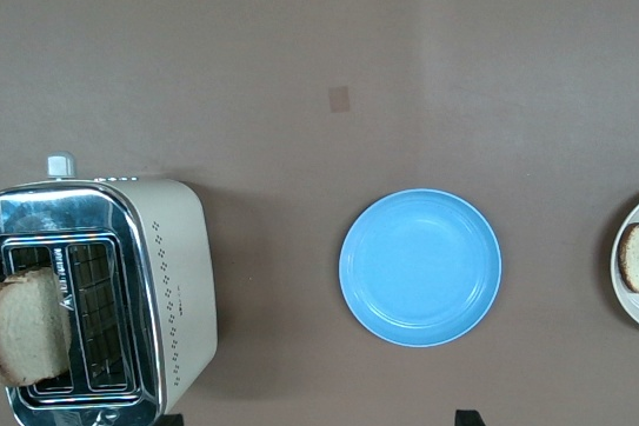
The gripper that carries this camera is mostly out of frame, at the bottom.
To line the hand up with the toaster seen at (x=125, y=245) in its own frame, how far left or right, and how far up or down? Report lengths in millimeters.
191 millimeters to the left, 45 millimeters up.

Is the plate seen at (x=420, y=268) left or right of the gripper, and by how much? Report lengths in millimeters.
96 millimeters to the right.

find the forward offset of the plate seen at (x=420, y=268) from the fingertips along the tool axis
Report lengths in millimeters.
412 millimeters.

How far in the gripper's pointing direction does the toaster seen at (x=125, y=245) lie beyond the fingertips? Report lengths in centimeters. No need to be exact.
24 centimeters.

